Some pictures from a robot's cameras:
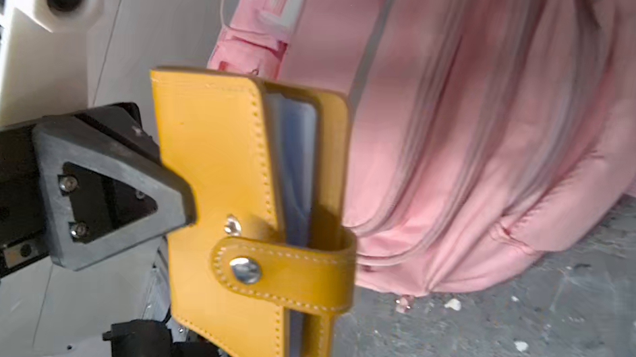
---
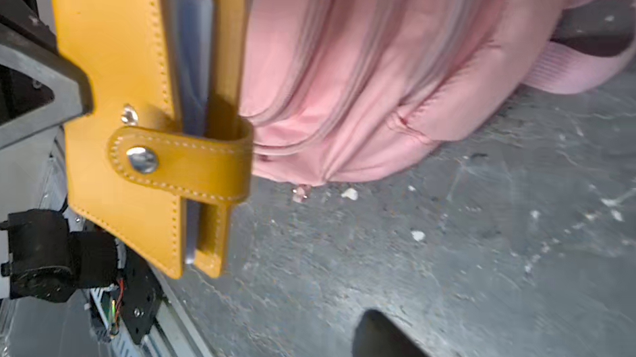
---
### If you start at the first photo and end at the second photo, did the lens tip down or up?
down

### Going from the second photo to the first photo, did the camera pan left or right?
left

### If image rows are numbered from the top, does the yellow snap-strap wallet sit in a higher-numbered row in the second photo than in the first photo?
no

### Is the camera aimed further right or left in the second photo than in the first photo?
right

